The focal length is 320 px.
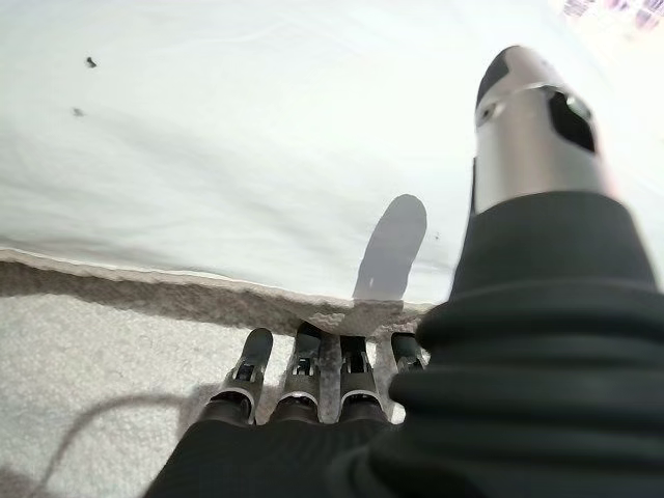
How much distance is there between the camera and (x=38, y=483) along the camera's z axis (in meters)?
0.108

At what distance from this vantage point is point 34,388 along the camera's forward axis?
11.6cm

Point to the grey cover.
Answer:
[114, 332]

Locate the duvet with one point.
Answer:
[259,136]

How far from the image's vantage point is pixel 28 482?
0.351 feet
